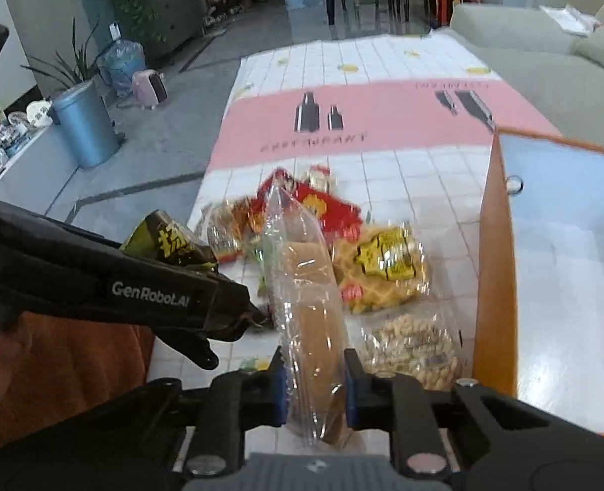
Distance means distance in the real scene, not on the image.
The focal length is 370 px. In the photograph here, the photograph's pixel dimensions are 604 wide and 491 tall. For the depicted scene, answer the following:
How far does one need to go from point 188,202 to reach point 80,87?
0.938 meters

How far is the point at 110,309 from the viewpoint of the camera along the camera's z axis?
0.096 metres

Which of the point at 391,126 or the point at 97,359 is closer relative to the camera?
the point at 97,359

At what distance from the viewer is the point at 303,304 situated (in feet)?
0.456

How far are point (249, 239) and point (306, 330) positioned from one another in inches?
11.09

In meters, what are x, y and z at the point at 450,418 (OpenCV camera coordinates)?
(0.037, 0.042, 0.081)

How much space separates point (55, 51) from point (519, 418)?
252.8 centimetres

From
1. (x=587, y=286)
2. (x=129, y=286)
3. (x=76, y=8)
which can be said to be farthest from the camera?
(x=76, y=8)

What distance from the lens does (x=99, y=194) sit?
1451mm

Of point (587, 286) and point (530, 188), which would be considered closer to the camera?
point (587, 286)

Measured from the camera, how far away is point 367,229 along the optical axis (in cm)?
36.4

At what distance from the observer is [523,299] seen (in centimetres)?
31.6

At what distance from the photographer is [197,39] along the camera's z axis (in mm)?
3444

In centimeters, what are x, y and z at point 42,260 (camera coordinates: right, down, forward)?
(-6.5, 0.3, 7.8)

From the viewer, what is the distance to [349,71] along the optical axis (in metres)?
0.802

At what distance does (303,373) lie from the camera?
12.9 centimetres

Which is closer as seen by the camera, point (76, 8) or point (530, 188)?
point (530, 188)

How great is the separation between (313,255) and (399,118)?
1.714 ft

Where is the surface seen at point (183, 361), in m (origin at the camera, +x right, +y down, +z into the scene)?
(-0.115, 0.110, 0.338)

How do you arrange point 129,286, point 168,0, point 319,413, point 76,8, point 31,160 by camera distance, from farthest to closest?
point 168,0, point 76,8, point 31,160, point 319,413, point 129,286

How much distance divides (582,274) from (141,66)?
9.268 feet

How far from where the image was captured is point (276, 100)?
2.386 feet

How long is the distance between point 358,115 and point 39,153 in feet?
5.122
